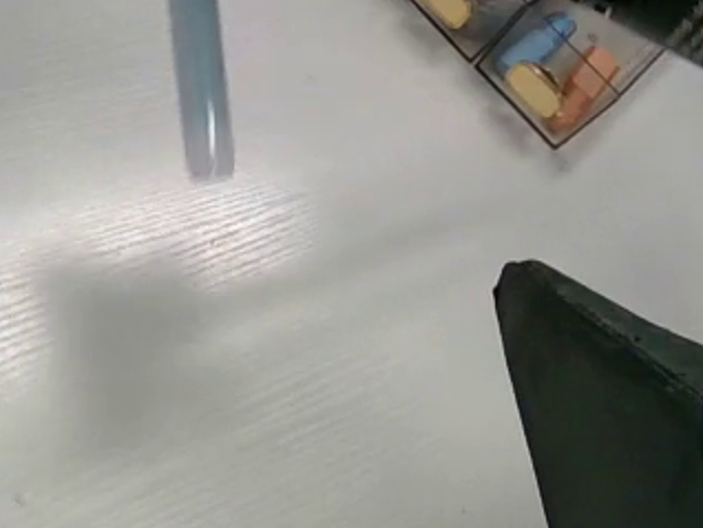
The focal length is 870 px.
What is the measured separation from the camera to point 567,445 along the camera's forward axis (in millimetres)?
124

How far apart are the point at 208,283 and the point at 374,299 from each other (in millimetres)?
92

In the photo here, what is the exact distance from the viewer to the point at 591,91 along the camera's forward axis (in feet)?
1.720

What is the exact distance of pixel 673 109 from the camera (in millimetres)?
640

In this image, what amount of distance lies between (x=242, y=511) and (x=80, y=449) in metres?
0.078

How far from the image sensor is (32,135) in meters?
0.426

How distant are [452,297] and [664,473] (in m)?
0.401

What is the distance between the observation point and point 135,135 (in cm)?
45.0

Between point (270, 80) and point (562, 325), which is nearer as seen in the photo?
point (562, 325)

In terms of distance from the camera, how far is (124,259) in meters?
0.422

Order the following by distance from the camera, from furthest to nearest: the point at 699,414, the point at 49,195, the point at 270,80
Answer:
the point at 270,80, the point at 49,195, the point at 699,414

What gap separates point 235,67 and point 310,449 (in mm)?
220

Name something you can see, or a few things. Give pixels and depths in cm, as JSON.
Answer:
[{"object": "stick", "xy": [195, 38], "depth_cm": 27.3}]

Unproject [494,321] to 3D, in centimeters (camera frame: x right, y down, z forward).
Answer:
(7.9, 3.1, 50.0)

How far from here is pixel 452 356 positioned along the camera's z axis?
1.572 ft

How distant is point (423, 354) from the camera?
0.472 m

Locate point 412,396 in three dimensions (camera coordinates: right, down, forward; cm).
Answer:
(3.0, 6.8, 45.9)

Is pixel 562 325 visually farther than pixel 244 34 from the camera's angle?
No
